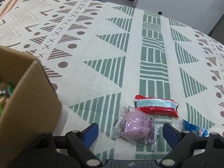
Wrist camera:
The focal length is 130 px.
Quick one: is the red packet seen at [156, 106] under 1 centimetre wide?

No.

Which one is closer to the lens, the purple snack seen at [136, 128] or the red packet seen at [156, 106], in this image?

The purple snack.

Which one is closer up, the cardboard box seen at [29, 100] or the patterned cloth seen at [101, 52]?

The cardboard box.

